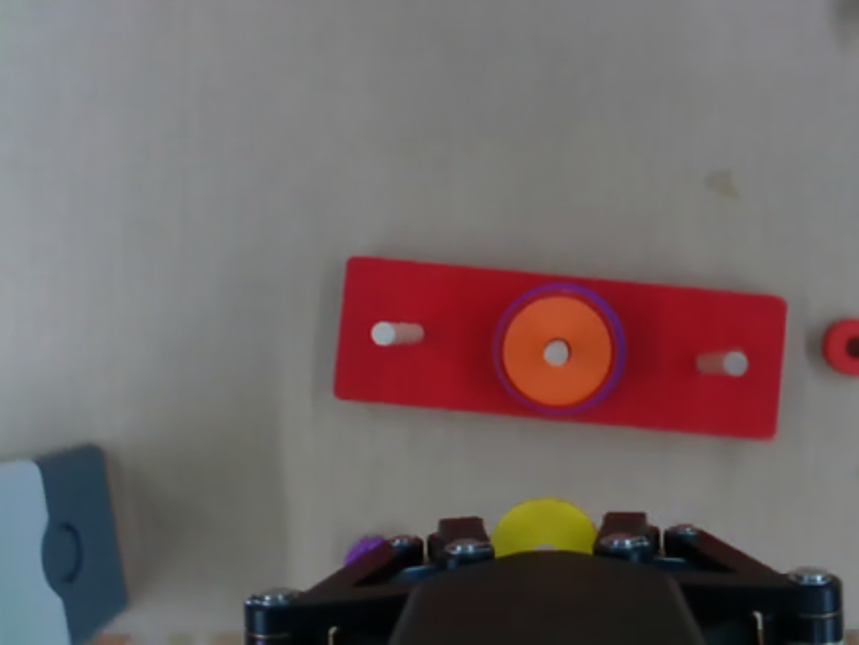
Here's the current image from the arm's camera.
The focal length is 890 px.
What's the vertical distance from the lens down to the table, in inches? 14.5in
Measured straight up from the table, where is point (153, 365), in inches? 0.0in
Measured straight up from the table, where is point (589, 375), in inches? 1.6in
